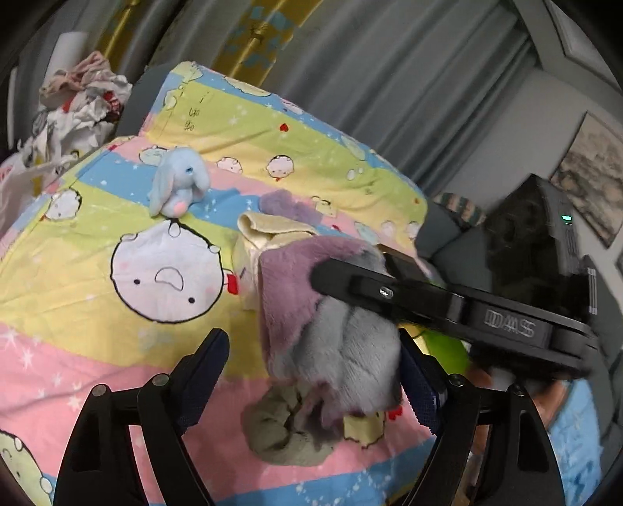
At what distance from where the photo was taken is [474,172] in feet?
4.141

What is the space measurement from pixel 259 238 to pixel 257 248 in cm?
1.3

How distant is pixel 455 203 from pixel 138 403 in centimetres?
139.7

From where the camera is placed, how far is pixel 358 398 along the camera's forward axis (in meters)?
0.100

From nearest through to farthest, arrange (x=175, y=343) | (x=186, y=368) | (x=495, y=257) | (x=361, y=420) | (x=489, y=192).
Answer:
(x=186, y=368)
(x=495, y=257)
(x=175, y=343)
(x=361, y=420)
(x=489, y=192)

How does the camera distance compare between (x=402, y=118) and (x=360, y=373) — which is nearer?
(x=360, y=373)

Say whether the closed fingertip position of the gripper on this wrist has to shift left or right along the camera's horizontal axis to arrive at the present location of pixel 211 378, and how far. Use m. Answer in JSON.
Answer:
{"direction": "left", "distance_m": 0.041}

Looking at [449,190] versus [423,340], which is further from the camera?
[449,190]

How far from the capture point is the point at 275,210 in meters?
0.426

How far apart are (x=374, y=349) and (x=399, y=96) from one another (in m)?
1.280

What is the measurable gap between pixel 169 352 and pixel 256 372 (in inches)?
3.56

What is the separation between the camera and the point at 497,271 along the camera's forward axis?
128 mm

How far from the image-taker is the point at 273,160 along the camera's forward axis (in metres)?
0.576

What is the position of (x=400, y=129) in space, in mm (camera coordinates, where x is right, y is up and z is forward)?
(497, 745, 1079)

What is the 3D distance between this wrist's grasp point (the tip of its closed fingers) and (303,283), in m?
0.028

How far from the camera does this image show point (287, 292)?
12.2cm

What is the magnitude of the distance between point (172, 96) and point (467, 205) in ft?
4.491

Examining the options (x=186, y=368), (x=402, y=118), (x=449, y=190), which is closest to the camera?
(x=186, y=368)

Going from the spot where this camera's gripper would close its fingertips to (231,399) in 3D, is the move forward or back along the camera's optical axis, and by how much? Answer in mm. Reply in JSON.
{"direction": "forward", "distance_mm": 61}

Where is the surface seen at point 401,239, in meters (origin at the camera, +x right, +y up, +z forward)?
(0.342, 0.101, 0.838)

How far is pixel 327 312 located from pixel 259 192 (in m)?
0.438

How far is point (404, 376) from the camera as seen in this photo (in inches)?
3.80

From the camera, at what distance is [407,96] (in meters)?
0.916

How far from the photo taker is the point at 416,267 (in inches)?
17.12

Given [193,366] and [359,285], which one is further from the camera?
[359,285]

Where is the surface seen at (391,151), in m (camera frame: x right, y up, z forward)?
(0.461, 0.644, 1.175)

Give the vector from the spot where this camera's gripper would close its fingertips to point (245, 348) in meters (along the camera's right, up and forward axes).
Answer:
(-0.068, -0.053, 0.112)
